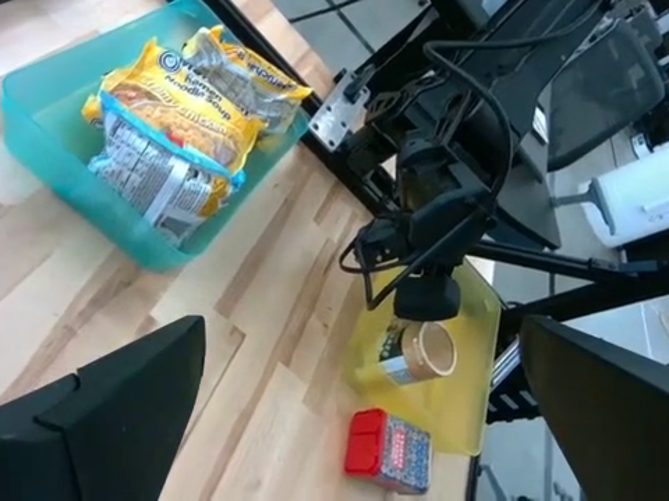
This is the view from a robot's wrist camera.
do i go right to grab the teal bin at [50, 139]? Answer: No.
How far must I push the gripper forward so the fingertips line up with the teal bin, in centimetres? Answer: Looks like 23.4 cm.
in gripper frame, up/down to the teal bin, in centimetres? Answer: I'd say 2.3 cm up.
